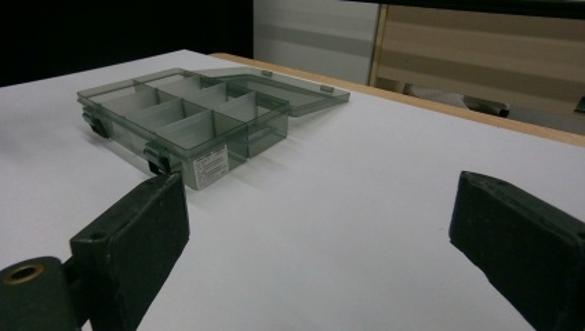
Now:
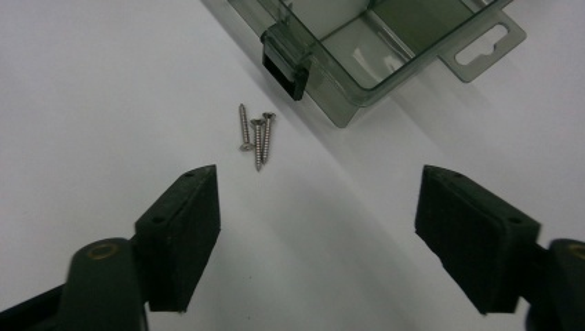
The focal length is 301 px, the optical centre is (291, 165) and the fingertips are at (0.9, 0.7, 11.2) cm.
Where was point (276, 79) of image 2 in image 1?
[154, 172]
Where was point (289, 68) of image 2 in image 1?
[156, 159]
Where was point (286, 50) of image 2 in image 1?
[154, 151]
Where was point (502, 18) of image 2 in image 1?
[266, 124]
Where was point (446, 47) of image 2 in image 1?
[230, 134]
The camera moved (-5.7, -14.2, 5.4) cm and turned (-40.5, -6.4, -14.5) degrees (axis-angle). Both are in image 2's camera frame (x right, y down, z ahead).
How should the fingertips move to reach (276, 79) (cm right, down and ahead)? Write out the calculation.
Same point in image 1: (154, 172)
Lens distortion: small
Without the rotation = (154, 172) rotated by (40.5, 6.4, 14.5) degrees = (192, -118)
Parallax in y = -118 - 79 = -197 px
Pixels from centre = -118 - 165 = -283 px
Depth = (focal length * move down - pixels from centre * move ahead) / parallax = (301 * (-14.2) - (-283) * 5.4) / (-197) = (-4274.2 - (-1528.2)) / (-197) = -2746 / (-197) = 13.9 cm
Right of the camera = (x - centre x) * depth / focal length = (276 - 291) * 13.9 / 301 = -0.7 cm
Down from the camera = (y - centre y) * depth / focal length = (79 - 165) * 13.9 / 301 = -4.0 cm
Offset = (right, down, depth) - fingertips = (-0.7, -4.0, 13.9) - (0.9, 0.7, 11.2) = (-1.6, -4.7, 2.7) cm
Between the fingers? no
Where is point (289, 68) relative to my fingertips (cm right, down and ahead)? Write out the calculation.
Same point in image 1: (156, 159)
Lens distortion: small
Without the rotation = (156, 159) rotated by (40.5, 6.4, 14.5) degrees = (194, -141)
Parallax in y = -141 - 68 = -209 px
Pixels from centre = -141 - 165 = -306 px
Depth = (focal length * move down - pixels from centre * move ahead) / parallax = (301 * (-14.2) - (-306) * 5.4) / (-209) = (-4274.2 - (-1652.4)) / (-209) = -2621.8 / (-209) = 12.5 cm
Right of the camera = (x - centre x) * depth / focal length = (289 - 291) * 12.5 / 301 = -0.1 cm
Down from the camera = (y - centre y) * depth / focal length = (68 - 165) * 12.5 / 301 = -4.0 cm
Offset = (right, down, depth) - fingertips = (-0.1, -4.0, 12.5) - (0.9, 0.7, 11.2) = (-1.0, -4.7, 1.3) cm
Between the fingers? no
